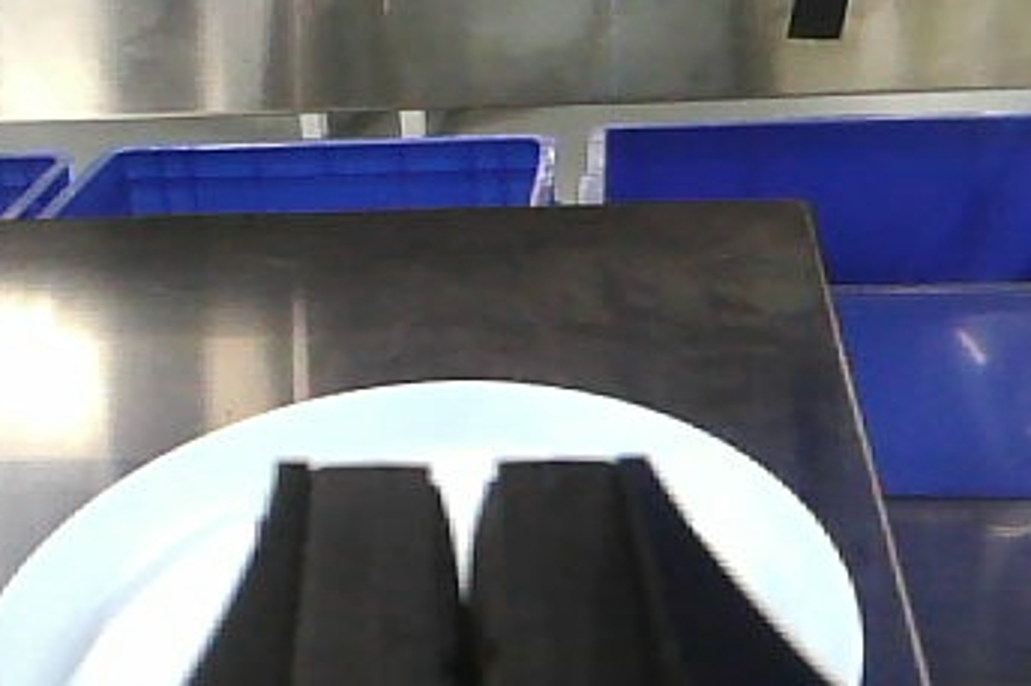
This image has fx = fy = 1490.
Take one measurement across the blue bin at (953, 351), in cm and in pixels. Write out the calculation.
Actual span ≈ 29.2 cm
Endpoints: (953, 118), (953, 495)
Span in pixels = 495 − 118 = 377 px
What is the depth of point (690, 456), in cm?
36.5
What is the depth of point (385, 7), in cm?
52.5
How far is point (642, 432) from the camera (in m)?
0.376
